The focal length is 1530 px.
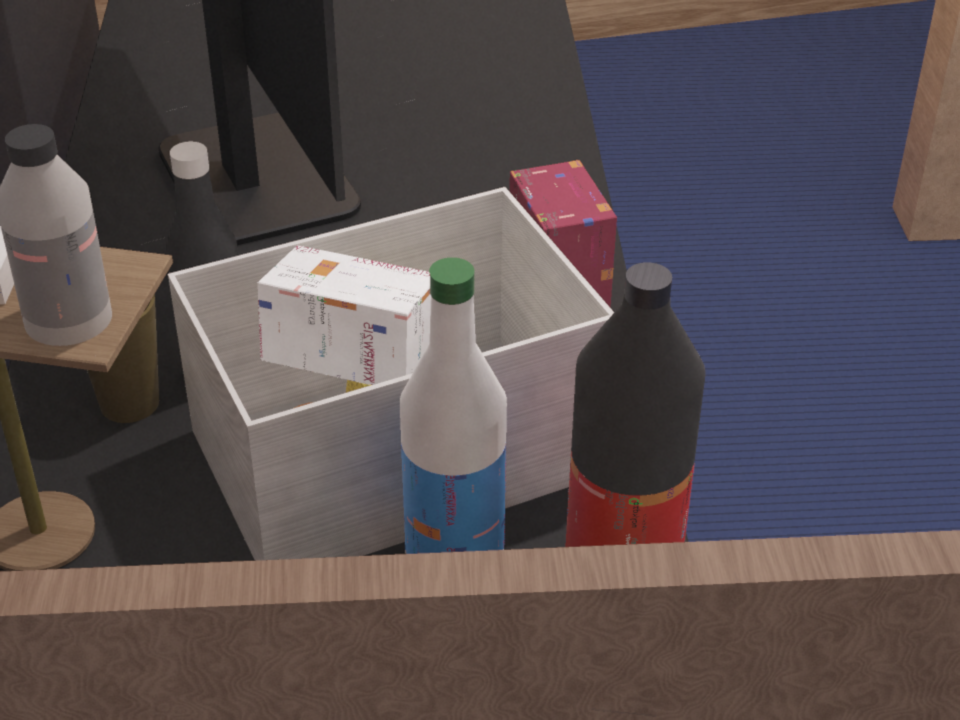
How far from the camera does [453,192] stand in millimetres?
1627

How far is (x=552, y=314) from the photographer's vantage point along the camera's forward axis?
1297mm

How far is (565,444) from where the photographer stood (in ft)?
4.108

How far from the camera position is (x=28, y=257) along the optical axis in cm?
98.4

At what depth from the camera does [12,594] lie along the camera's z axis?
1.699 ft

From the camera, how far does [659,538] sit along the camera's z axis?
1092 mm

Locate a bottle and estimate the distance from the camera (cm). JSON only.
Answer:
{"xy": [51, 242], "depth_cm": 97.7}

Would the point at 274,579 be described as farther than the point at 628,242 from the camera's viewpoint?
No

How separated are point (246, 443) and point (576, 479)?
24.0 cm

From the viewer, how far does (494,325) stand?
1.415 metres

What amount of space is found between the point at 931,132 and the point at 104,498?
2.075 m

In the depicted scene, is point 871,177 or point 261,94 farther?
point 871,177

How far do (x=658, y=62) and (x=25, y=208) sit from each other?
9.227 feet

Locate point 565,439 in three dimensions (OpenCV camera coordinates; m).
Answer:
(0.070, 0.065, 1.248)

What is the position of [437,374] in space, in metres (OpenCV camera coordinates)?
(-0.029, 0.010, 1.048)

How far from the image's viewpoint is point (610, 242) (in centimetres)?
130.6

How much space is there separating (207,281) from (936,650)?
0.811m
